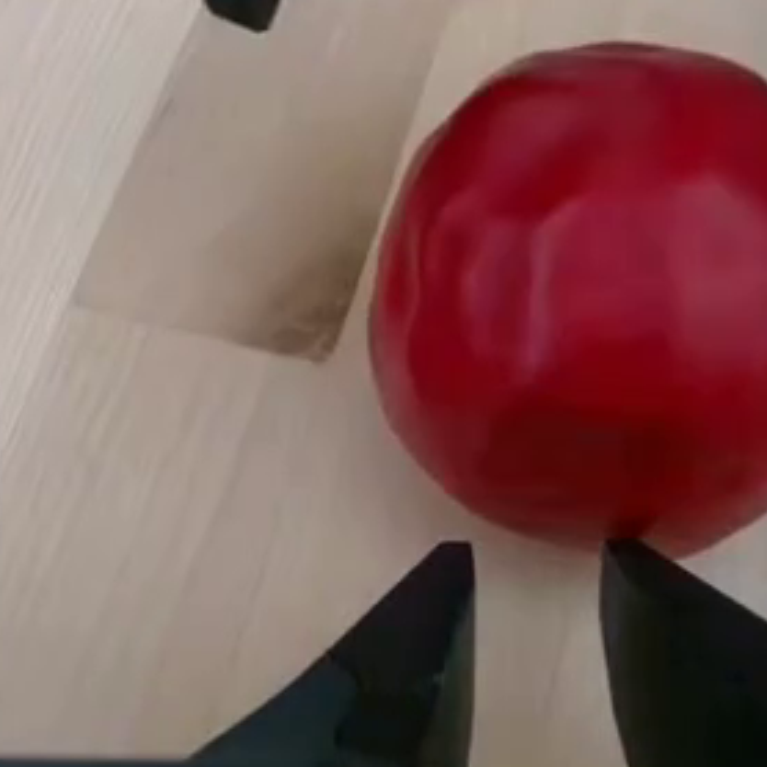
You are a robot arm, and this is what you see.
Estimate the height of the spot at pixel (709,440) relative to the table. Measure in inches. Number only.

2

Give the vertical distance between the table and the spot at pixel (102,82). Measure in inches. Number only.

0

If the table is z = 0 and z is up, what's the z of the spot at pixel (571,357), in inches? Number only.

2

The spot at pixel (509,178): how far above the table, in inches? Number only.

2

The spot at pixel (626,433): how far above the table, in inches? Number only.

2

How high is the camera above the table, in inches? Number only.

5

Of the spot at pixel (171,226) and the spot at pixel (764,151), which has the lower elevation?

spot at pixel (171,226)

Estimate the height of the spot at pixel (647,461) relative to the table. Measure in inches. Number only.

2

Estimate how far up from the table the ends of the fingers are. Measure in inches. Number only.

1

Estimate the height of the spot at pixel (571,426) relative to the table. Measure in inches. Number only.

2

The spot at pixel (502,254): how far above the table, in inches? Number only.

2

